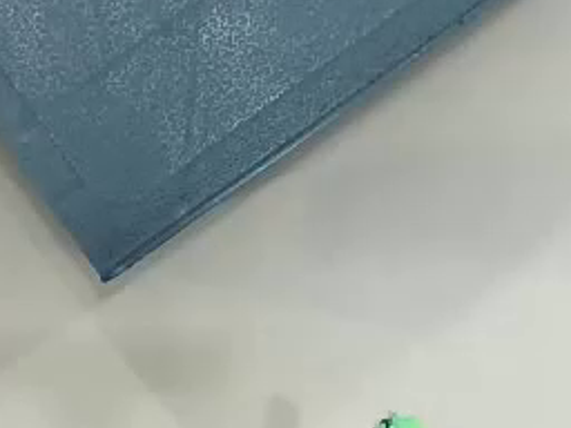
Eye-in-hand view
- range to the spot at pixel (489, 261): 254 mm
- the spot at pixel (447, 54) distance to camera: 262 mm
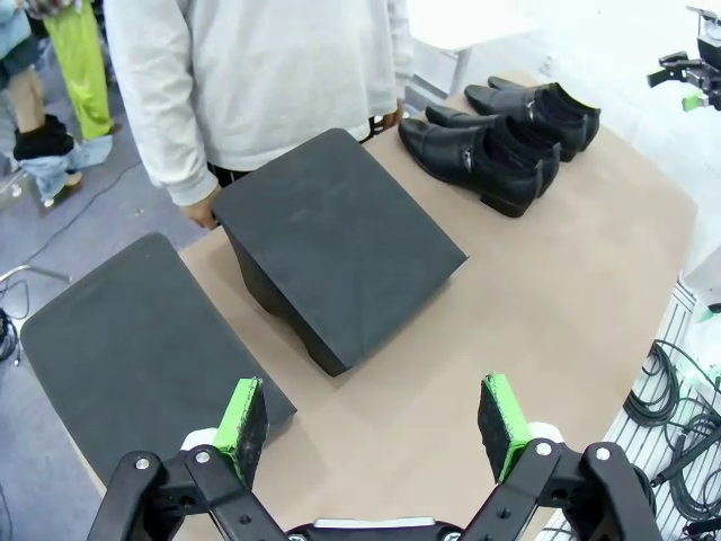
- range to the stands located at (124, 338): 363 mm
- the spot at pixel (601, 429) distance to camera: 451 mm
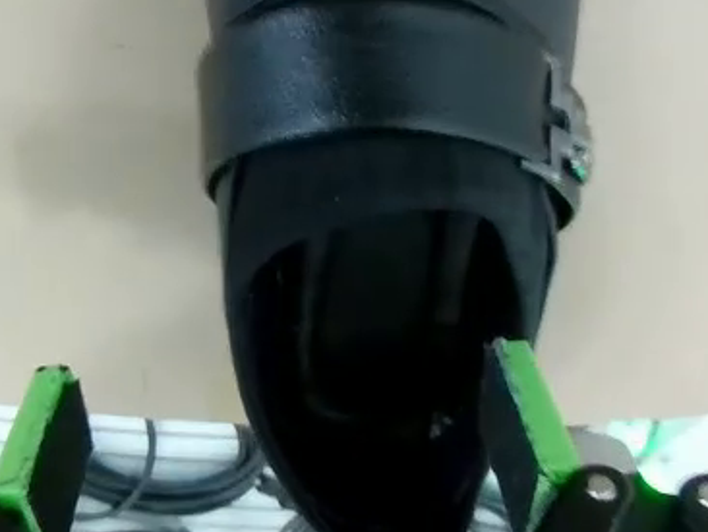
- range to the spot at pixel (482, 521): 553 mm
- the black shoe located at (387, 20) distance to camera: 106 mm
